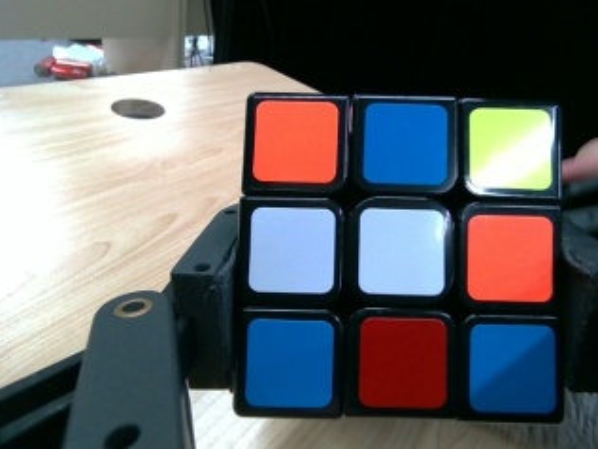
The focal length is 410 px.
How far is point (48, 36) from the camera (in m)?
1.362
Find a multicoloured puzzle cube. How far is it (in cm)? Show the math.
Location: (398, 304)
Edges: (239, 253), (558, 260)
Apparent size = √((558 − 239)² + (260 − 253)²) = 319 px
Physical size ≈ 6.4 cm
Depth = focal length × physical size ÷ apparent size = 410 × 6.4 ÷ 319 = 8.2 cm
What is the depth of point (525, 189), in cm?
8.3
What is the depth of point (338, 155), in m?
0.085
